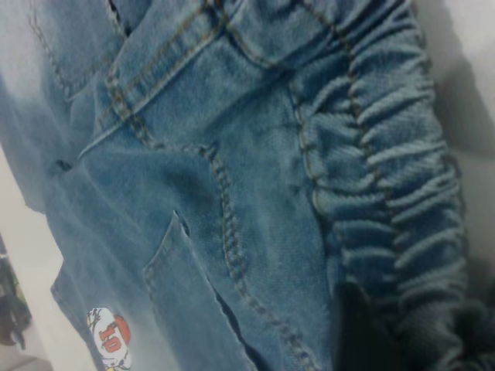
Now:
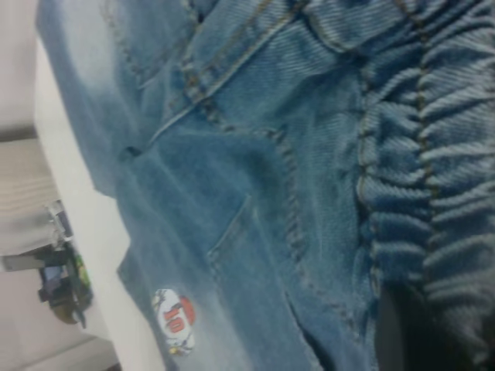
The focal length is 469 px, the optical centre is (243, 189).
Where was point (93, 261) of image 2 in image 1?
[28, 279]
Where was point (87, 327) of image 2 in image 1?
[26, 348]
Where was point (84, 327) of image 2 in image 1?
[23, 348]
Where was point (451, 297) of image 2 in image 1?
moved
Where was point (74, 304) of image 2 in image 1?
[13, 325]
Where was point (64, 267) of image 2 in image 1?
[1, 286]
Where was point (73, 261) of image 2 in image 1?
[10, 280]
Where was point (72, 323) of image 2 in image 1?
[10, 344]
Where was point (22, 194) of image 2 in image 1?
out of view
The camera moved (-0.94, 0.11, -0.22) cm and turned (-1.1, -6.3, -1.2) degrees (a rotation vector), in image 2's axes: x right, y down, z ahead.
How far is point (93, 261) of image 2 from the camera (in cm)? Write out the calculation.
Match in image 1: (28, 279)
Lens distortion: small
Corrected for the turn = (28, 279) rotated by (1.1, 6.3, 1.2) degrees = (87, 262)
Parallax in x = 87 - 93 = -6 px, too small to triangulate
Estimated depth ≈ 82.4 cm
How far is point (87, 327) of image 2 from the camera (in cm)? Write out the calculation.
Match in image 1: (26, 348)
Lens distortion: small
Corrected for the turn = (26, 348) rotated by (1.1, 6.3, 1.2) degrees = (84, 328)
Parallax in x = 84 - 87 = -3 px, too small to triangulate
Estimated depth ≈ 244.0 cm
